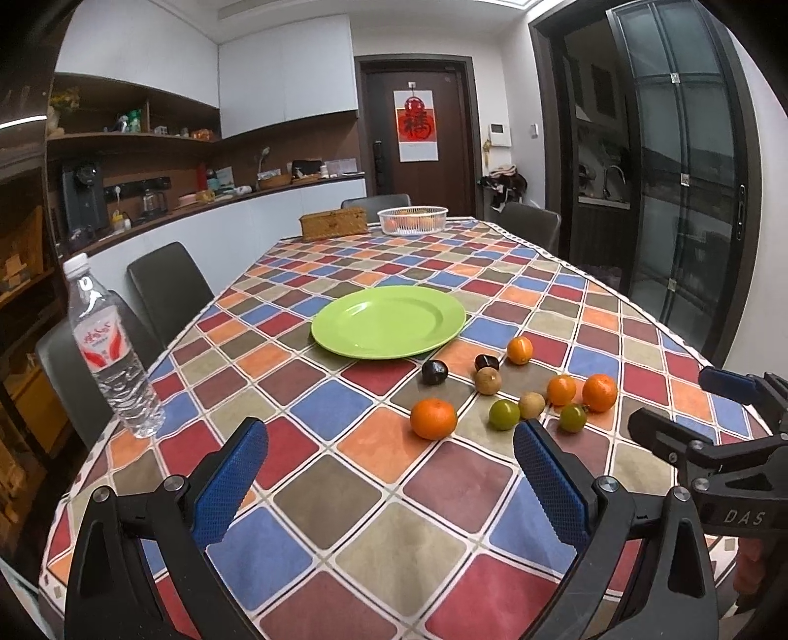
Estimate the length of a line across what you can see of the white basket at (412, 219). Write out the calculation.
Real span ≈ 23.8 cm
Edge pixels: (379, 222), (446, 219)
Span in the image = sqrt((446 - 379)^2 + (222 - 219)^2) = 67 px
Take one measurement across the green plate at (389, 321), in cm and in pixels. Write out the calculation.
Real span ≈ 21.9 cm
Edge pixels: (310, 329), (466, 315)
Span in the image = sqrt((466 - 310)^2 + (329 - 315)^2) = 157 px
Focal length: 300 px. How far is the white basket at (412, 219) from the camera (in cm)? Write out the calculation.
Distance = focal length * real span / span in the image = 300 * 23.8 / 67 = 106.6 cm
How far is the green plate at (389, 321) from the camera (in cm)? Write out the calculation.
Distance = focal length * real span / span in the image = 300 * 21.9 / 157 = 41.8 cm
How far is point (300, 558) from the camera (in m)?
0.16
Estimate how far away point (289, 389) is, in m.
0.33
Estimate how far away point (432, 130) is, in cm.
213.9
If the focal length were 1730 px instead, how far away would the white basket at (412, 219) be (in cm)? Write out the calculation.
Distance = focal length * real span / span in the image = 1730 * 23.8 / 67 = 614.5 cm
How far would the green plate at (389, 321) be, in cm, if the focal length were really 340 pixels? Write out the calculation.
Distance = focal length * real span / span in the image = 340 * 21.9 / 157 = 47.4 cm
